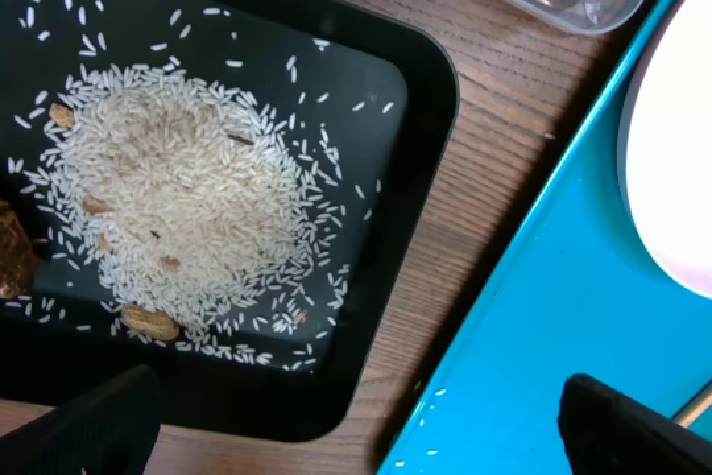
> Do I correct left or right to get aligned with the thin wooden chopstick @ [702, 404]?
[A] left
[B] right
B
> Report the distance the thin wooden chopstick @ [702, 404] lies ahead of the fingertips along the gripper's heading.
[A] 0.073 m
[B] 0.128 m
B
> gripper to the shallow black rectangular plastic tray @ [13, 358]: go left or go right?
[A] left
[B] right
A
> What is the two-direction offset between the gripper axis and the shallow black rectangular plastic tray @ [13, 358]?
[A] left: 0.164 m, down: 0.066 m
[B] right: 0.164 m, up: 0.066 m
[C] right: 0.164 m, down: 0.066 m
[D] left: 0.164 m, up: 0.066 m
A
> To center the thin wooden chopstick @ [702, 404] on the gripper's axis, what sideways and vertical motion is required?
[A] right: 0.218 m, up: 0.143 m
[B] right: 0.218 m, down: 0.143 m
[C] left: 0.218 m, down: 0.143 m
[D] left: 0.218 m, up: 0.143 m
B
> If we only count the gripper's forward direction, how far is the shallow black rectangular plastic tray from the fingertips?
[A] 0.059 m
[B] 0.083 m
B
